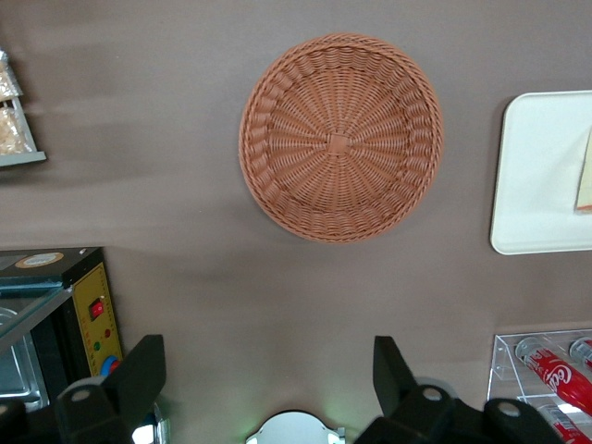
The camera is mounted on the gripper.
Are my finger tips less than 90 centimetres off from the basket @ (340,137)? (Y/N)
Y
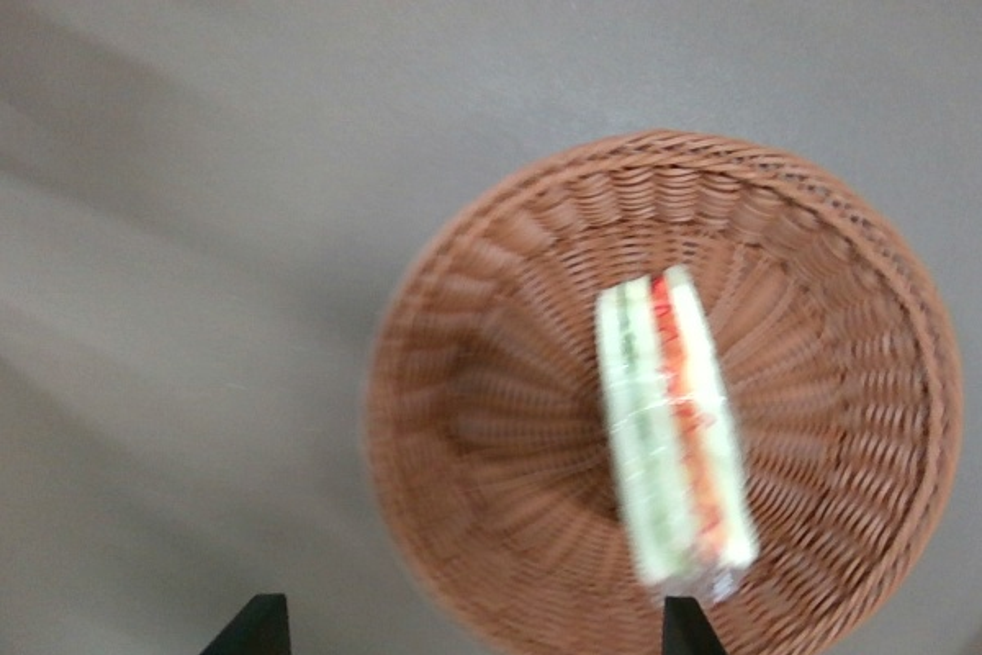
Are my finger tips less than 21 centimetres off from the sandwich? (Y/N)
Y
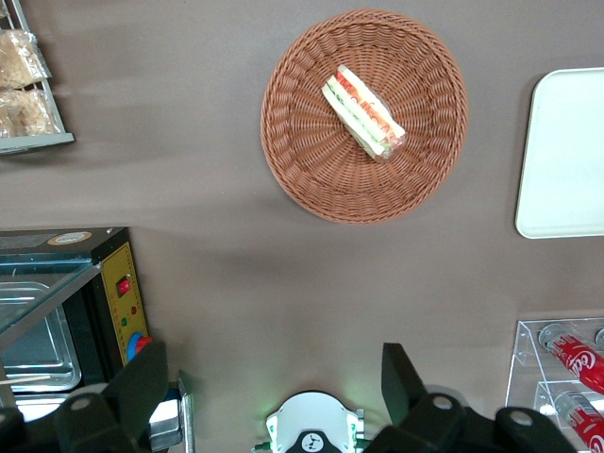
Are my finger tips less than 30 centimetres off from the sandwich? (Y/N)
N
